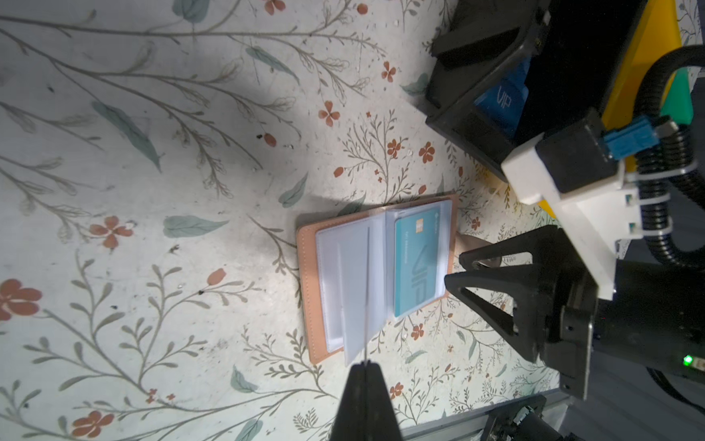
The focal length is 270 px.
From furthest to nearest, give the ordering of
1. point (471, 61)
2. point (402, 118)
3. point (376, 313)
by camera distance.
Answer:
point (376, 313) → point (402, 118) → point (471, 61)

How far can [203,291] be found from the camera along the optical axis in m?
0.167

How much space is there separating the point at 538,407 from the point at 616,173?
567 mm

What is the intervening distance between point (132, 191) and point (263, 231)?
0.222 ft

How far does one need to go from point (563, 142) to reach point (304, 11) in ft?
0.517

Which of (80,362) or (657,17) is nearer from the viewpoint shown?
(80,362)

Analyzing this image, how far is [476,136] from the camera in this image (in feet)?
0.652

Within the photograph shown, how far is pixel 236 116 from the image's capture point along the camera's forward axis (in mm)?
155

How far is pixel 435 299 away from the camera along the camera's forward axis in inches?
10.61

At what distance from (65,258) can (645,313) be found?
0.297 metres

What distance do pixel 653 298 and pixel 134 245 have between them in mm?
278

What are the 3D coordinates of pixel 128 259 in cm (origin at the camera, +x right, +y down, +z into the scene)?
(-11.7, 1.9, 14.6)

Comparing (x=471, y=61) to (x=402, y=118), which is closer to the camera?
(x=471, y=61)

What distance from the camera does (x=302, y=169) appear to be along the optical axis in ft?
0.591

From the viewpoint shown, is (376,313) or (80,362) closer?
(80,362)

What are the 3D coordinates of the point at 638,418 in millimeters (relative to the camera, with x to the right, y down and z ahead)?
(606, 392, 541)

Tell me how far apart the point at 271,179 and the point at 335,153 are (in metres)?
0.046

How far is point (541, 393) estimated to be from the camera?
509 millimetres

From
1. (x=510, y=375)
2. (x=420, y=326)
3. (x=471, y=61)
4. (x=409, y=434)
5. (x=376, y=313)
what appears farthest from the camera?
(x=510, y=375)

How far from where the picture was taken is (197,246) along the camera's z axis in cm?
16.0

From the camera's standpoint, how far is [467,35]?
174 mm

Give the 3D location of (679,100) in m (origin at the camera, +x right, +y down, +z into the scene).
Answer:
(0.379, -0.130, 0.300)

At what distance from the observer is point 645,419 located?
1.749 feet
